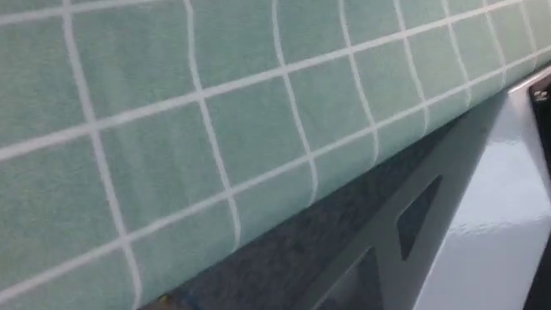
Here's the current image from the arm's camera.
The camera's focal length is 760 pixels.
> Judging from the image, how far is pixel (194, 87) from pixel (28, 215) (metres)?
approx 0.082 m
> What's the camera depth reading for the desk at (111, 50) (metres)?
Approximately 0.276 m.
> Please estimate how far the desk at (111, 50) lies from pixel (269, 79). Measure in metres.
~0.081 m
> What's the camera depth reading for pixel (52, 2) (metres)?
Somewhere near 0.259 m.
